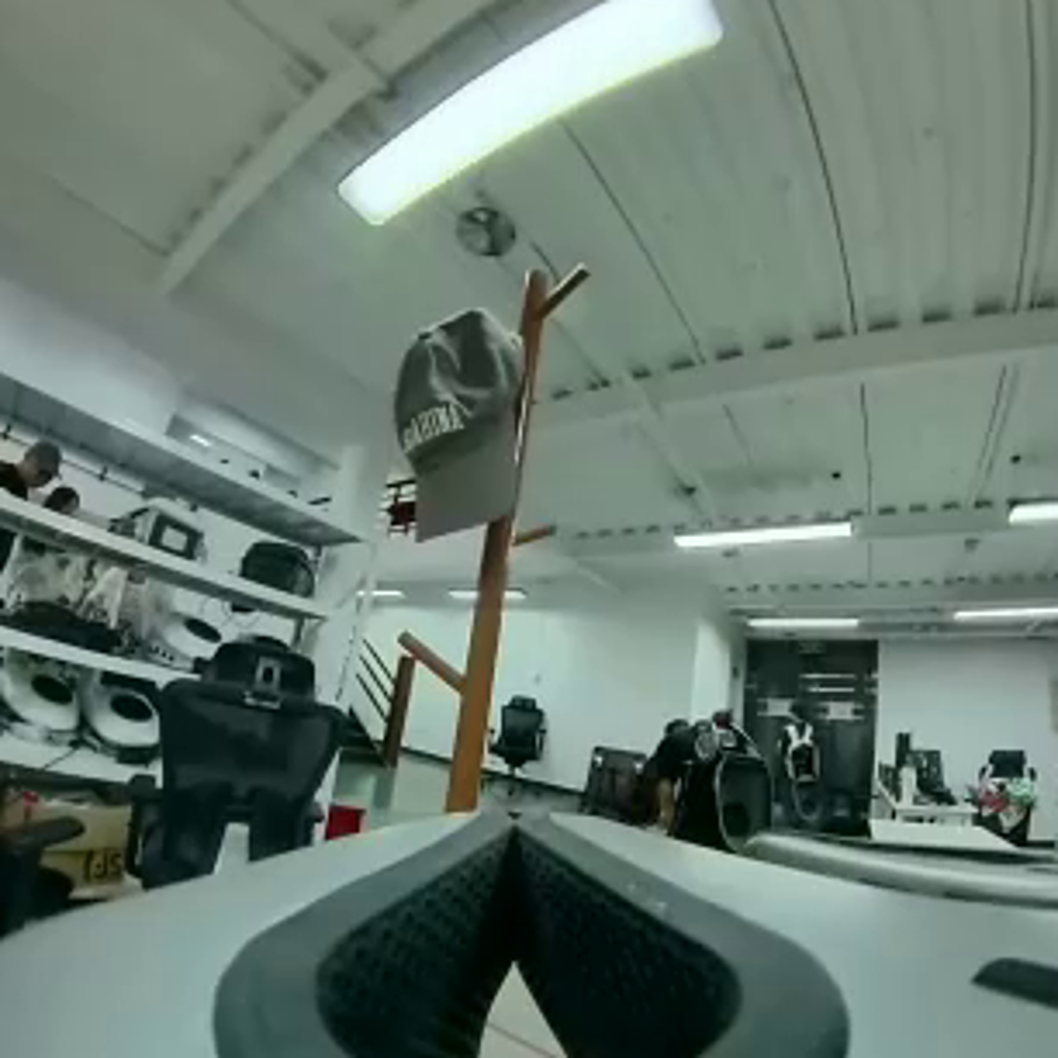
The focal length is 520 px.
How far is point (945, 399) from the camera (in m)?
1.986
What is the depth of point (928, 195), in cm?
116.0
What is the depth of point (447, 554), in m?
5.792
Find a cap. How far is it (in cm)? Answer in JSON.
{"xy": [461, 382], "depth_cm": 49.4}
